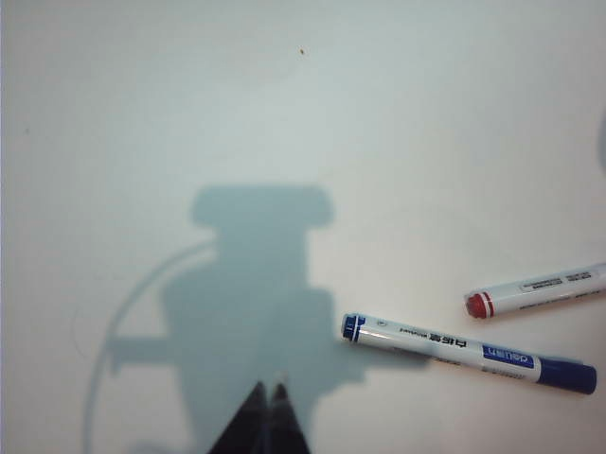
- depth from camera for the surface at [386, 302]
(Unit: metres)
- approximately 0.267 metres
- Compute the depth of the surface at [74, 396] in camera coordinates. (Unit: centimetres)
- approximately 27.4 centimetres
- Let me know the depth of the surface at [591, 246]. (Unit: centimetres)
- approximately 26.4 centimetres
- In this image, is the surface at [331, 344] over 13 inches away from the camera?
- no
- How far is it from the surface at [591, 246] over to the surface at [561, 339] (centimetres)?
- approximately 6.0 centimetres
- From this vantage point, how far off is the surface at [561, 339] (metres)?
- approximately 0.258 metres
